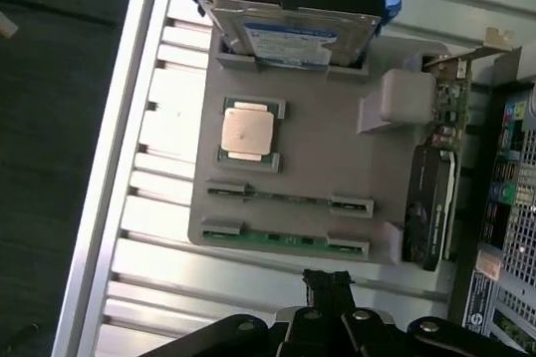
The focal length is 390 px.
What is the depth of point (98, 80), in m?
1.18
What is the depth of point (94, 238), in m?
0.36
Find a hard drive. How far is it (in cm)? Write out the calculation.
Position in the image: (283, 15)
Edges: (196, 0), (380, 27)
Size in pixels = √((380 - 196)² + (27 - 0)²) = 186 px
Actual size ≈ 10.5 cm
Distance = focal length × actual size / size in pixels = 390 × 10.5 / 186 = 22.0 cm
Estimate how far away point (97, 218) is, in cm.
35.6
